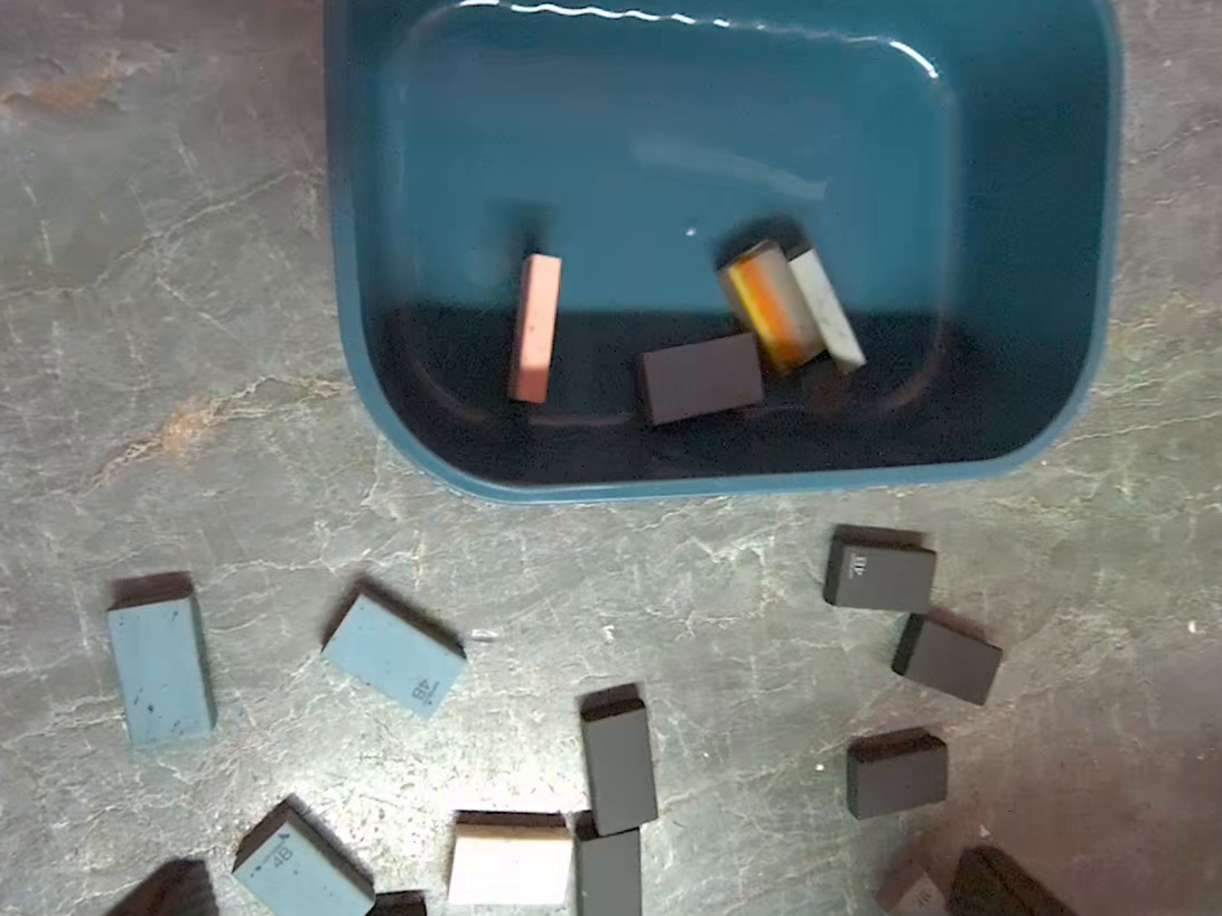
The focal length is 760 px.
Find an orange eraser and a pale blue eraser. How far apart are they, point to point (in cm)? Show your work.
Orange eraser: at (541, 270), depth ≈ 24.2 cm
Pale blue eraser: at (154, 629), depth ≈ 24.3 cm
Gap across the image ≈ 16.5 cm
Depth gap = 24.3 - 24.2 = 0.1 cm
Distance = sqrt(gap across the image^2 + depth gap^2) = sqrt(16.5^2 + 0.1^2) = 16.5 cm
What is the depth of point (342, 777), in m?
0.273
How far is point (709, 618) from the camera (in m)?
0.302
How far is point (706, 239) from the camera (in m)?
0.280
